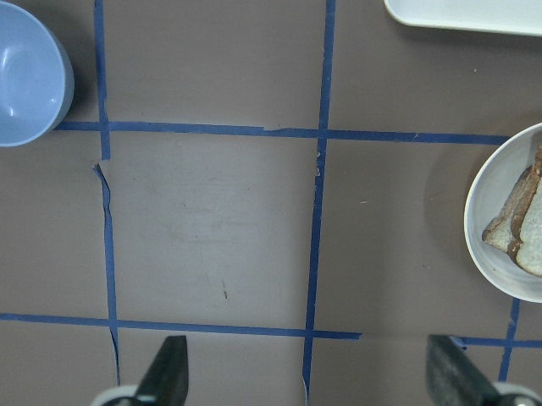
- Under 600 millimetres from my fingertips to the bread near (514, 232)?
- yes
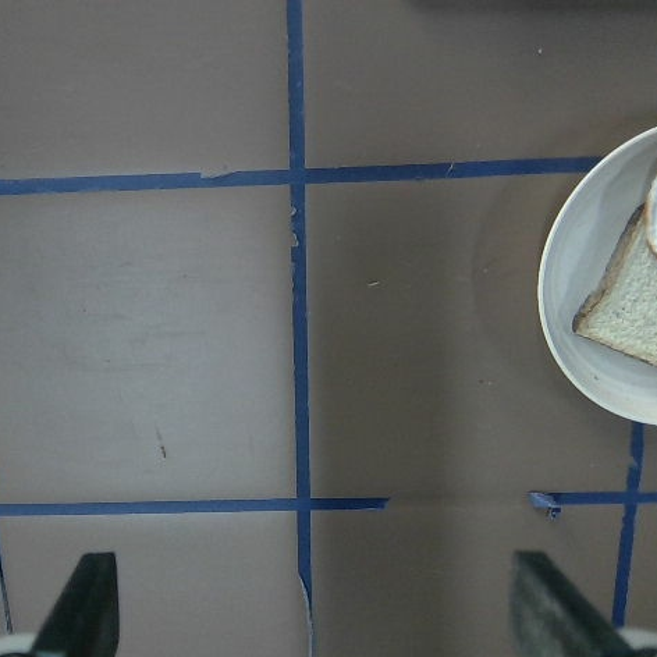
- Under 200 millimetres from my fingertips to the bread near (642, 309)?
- no
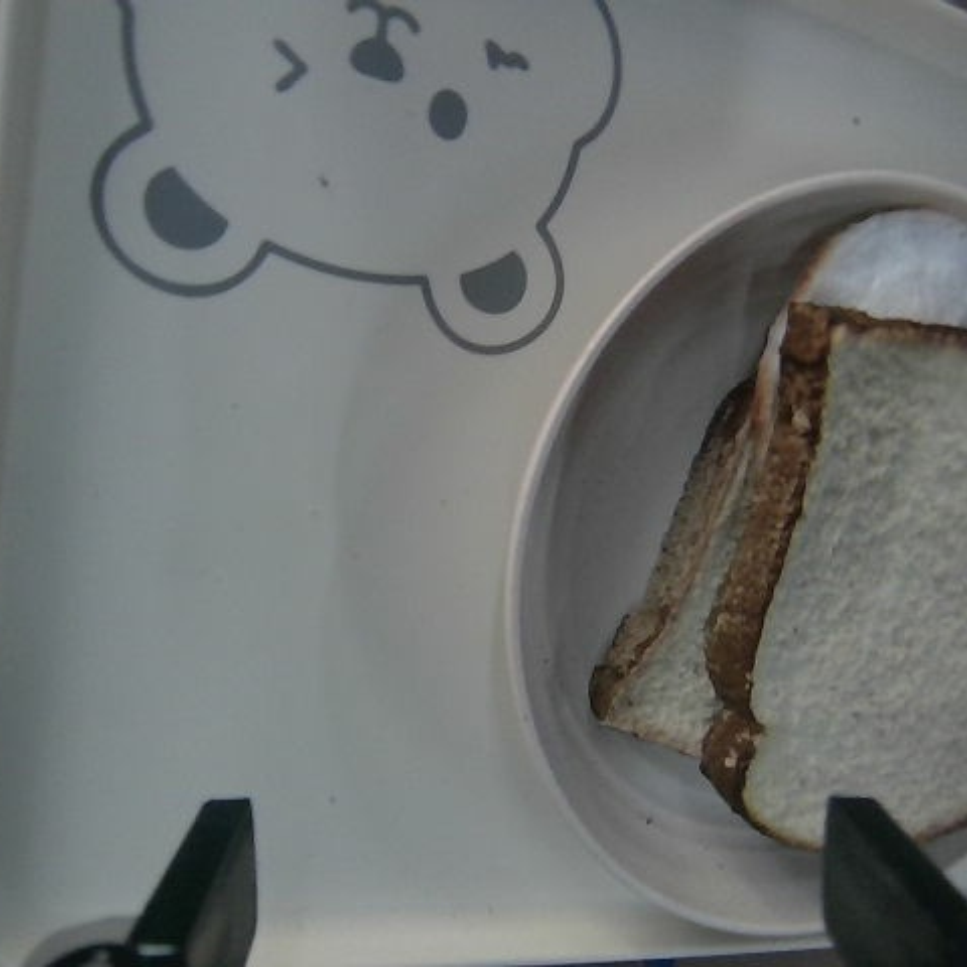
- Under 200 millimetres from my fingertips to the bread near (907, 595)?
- yes
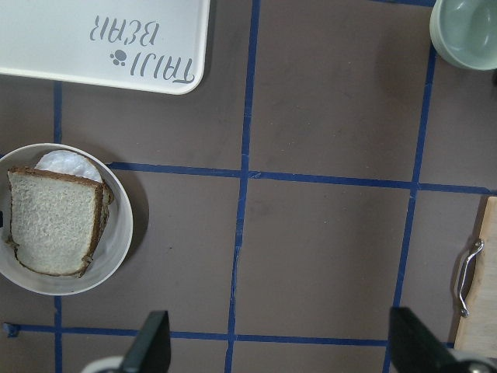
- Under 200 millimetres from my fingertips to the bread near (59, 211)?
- no
